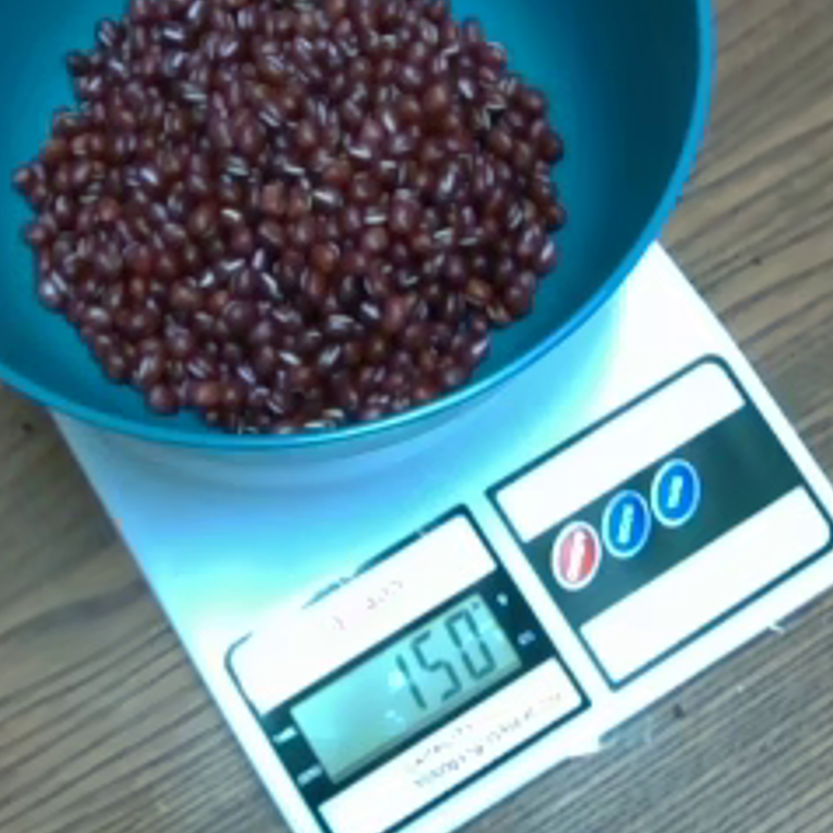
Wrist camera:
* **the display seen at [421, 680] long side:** 5 cm.
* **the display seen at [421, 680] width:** 2 cm.
